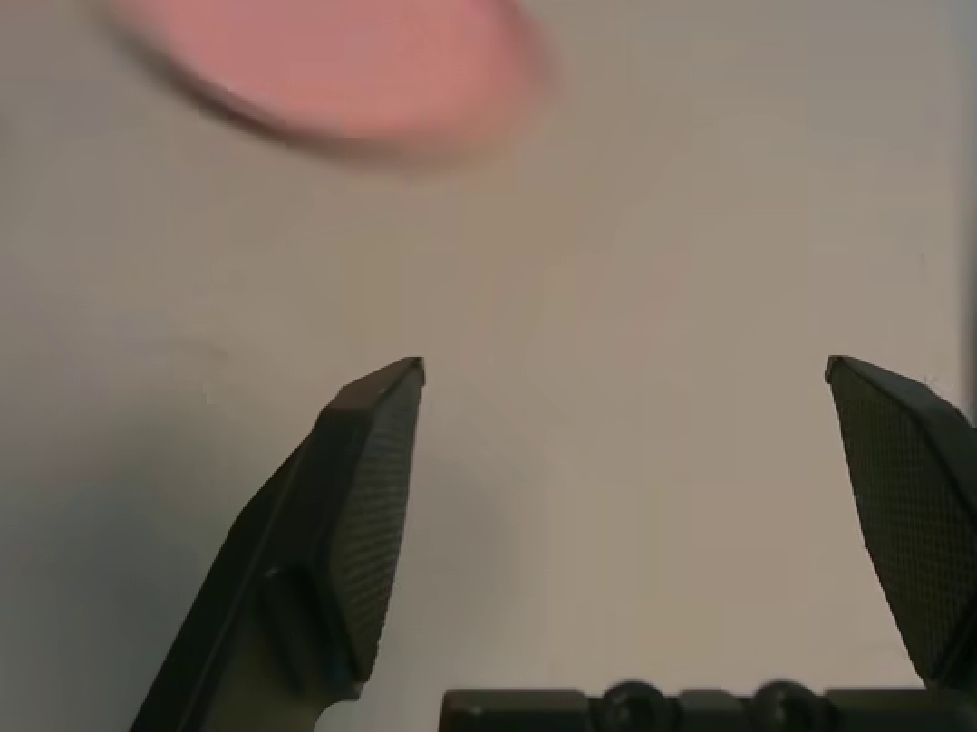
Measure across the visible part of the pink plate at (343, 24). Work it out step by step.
Real span ≈ 19.3 cm
Endpoints: (118, 4), (535, 42)
Span in the image = √((535 - 118)² + (42 - 4)²) = 419 px
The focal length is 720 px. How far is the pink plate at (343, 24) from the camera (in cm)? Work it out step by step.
Depth = focal length · real span / span in the image = 720 · 19.3 / 419 = 33.2 cm
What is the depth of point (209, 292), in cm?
24.7
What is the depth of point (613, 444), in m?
0.264
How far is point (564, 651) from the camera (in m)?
0.216
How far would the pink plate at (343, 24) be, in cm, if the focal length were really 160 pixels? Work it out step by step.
Depth = focal length · real span / span in the image = 160 · 19.3 / 419 = 7.4 cm
